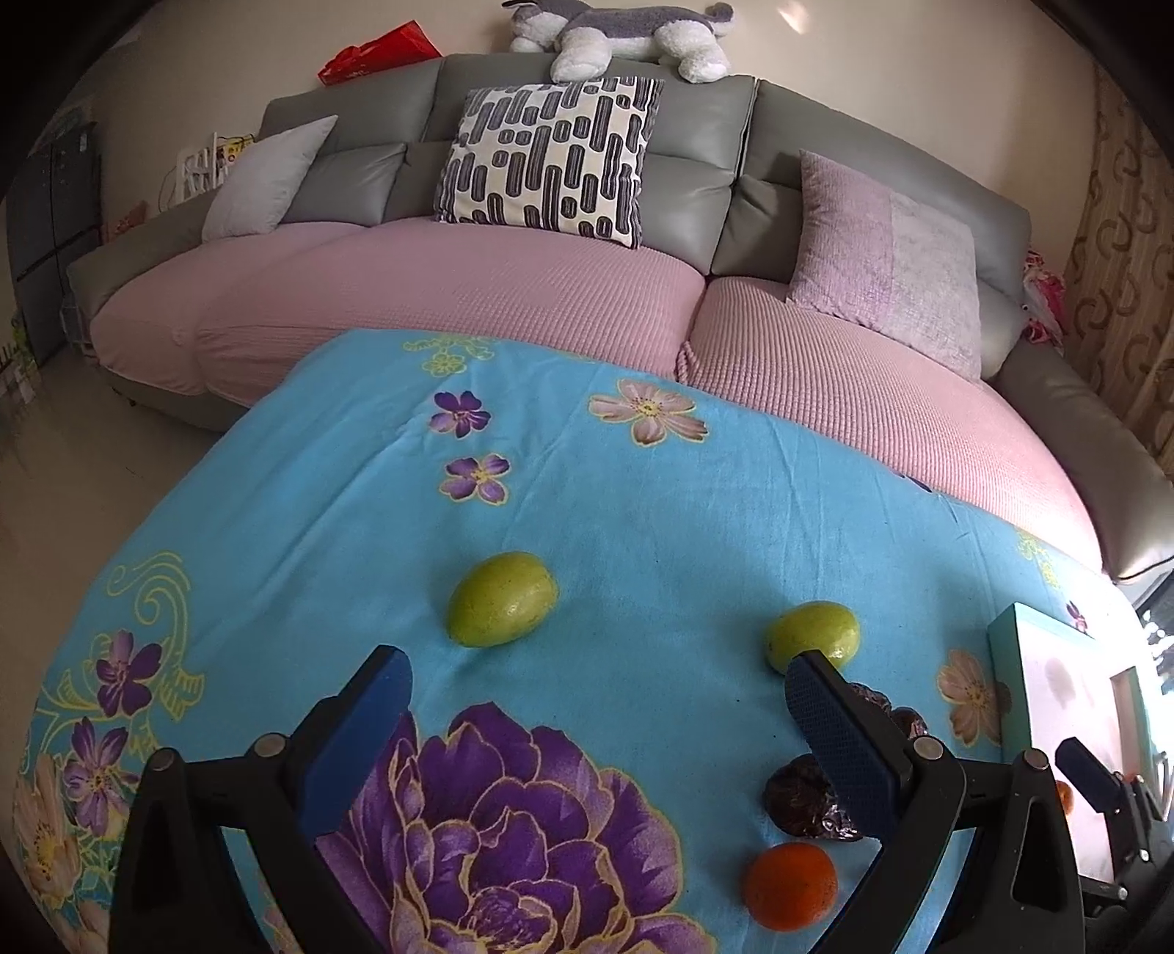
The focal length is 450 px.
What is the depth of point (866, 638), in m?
0.220
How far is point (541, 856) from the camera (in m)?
0.130
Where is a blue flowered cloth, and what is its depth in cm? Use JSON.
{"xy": [569, 783], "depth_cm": 15.2}
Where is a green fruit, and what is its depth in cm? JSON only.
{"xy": [507, 594], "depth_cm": 18.1}
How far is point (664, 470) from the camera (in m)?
0.284
